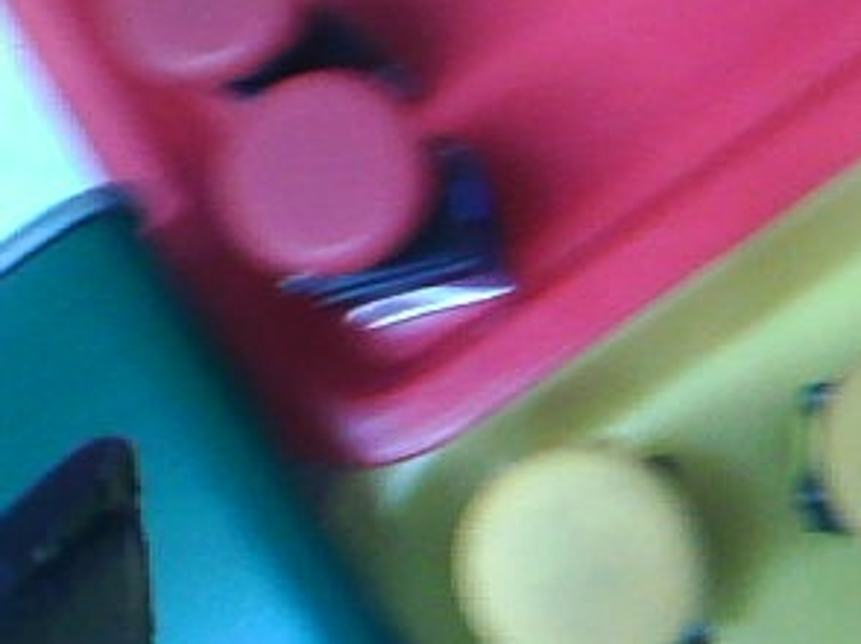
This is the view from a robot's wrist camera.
How far into the scene is the red button at 323,182, counting from the camera? Answer in inches. Answer: Roughly 10.0 in.
Check whether the width of the red button at 323,182 is under 4 in. Answer: Yep.
